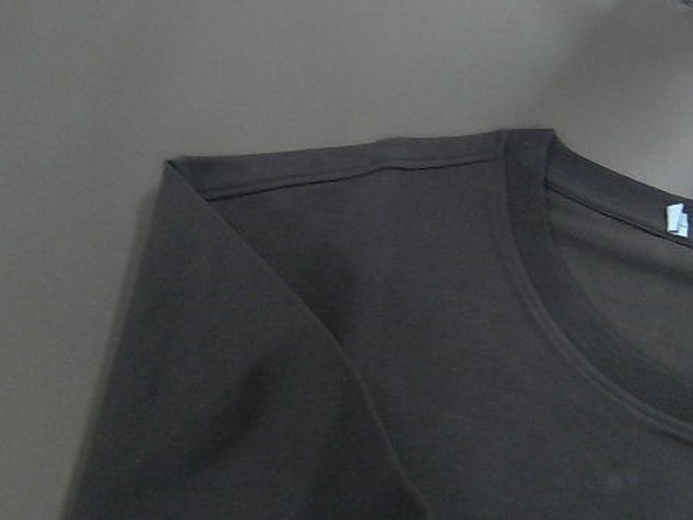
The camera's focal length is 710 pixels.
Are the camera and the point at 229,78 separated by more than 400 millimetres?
no

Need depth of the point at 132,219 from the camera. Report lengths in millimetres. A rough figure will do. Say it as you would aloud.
two hundred seventy millimetres

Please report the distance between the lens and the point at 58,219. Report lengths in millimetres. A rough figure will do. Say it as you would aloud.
two hundred sixty-six millimetres

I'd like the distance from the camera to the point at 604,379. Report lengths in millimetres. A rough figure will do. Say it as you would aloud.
two hundred sixty-eight millimetres

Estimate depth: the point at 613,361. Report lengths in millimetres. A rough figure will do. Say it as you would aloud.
two hundred seventy-one millimetres

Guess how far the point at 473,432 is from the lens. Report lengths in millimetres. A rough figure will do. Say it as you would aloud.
two hundred fifty-four millimetres

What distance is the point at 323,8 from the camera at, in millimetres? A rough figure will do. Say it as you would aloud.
three hundred fourteen millimetres

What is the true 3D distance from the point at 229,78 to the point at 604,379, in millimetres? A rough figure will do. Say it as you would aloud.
one hundred ninety-four millimetres

